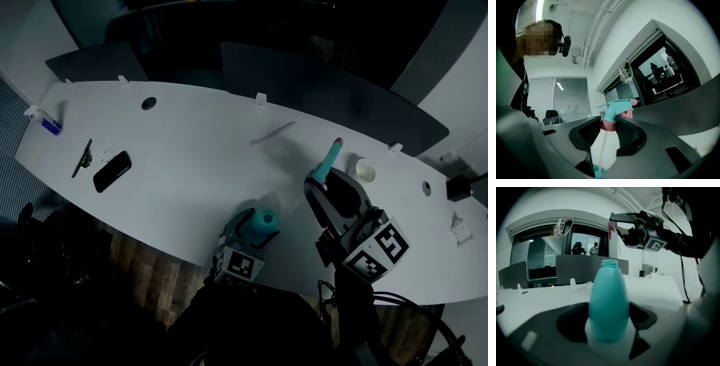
(1) Need depth of the teal spray bottle at (609,299) from the camera.
Solution: 60 mm
(2) Need depth of pixel (594,236) from the camera.
Solution: 973 mm
(3) Need depth of pixel (598,308) from the camera.
Solution: 60 mm
(4) Need depth of pixel (605,302) from the camera.
Solution: 59 mm
(5) Need depth of pixel (573,269) from the camera.
Solution: 381 mm
(6) Need depth of pixel (617,309) from the camera.
Solution: 59 mm
(7) How much farther from the camera is pixel (638,272) than pixel (595,305)?
Solution: 1221 mm
(8) Estimate the real-world distance between pixel (638,272) and the teal spray bottle at (609,299).
Solution: 1461 mm
